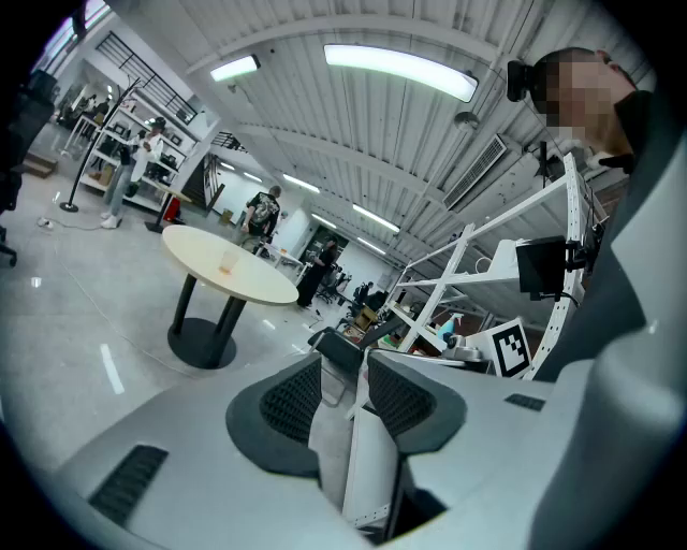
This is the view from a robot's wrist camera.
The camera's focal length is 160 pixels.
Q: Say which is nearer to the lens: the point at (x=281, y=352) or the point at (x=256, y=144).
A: point at (x=281, y=352)
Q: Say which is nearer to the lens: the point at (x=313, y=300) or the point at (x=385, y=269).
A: point at (x=313, y=300)
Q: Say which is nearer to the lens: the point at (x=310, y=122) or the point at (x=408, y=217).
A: point at (x=310, y=122)
